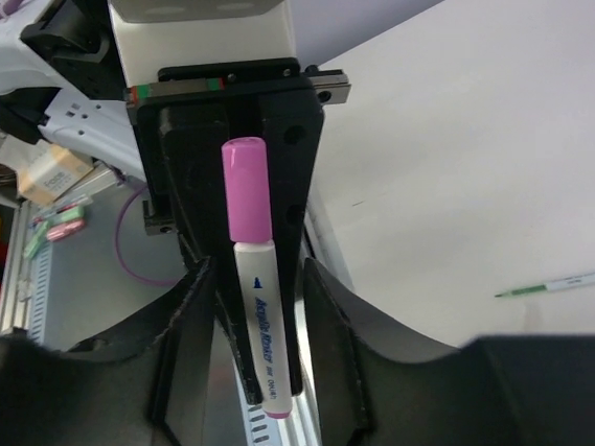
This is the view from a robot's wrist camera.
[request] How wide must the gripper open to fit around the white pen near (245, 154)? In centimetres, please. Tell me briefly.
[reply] A gripper closing on the white pen near (245, 154) needs an opening of about 1.3 cm.
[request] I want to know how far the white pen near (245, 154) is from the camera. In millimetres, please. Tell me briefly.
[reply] The white pen near (245, 154) lies at roughly 117 mm from the camera.
